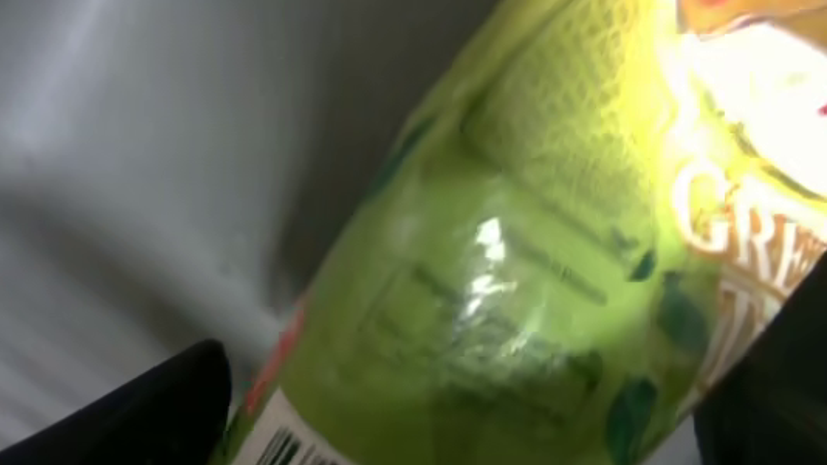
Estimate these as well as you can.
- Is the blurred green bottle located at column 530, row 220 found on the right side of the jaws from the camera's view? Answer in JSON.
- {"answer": true}
